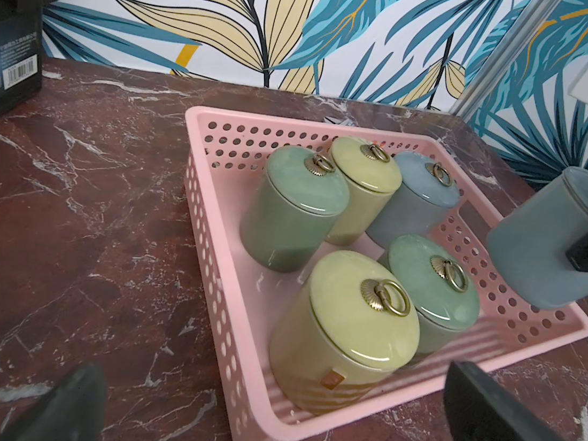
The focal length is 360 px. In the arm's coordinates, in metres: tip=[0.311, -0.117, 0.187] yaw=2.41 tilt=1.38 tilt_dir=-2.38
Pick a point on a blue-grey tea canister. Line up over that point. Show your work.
Blue-grey tea canister: pixel (534, 244)
Going straight down, the gripper lands: below the image
Error right in the image ~ 0.245 m
Error up in the image ~ 0.153 m
Image right, in the arm's axes = (cos(yaw), sin(yaw)) = (cos(2.41), sin(2.41)) = (-0.744, 0.668)
Image up, in the arm's axes = (-sin(yaw), cos(yaw)) = (-0.668, -0.744)
Move = error right * image right + error up * image up = 0.245 * (-0.744, 0.668) + 0.153 * (-0.668, -0.744) = (-0.284, 0.050) m
Goal = tip + move = (0.311, -0.117) + (-0.284, 0.050) = (0.027, -0.067) m
Length of the move = sqrt((-0.284)**2 + 0.050**2) = 0.288 m
Lined up to begin with (within 0.02 m)? 0.288 >= 0.02, so no
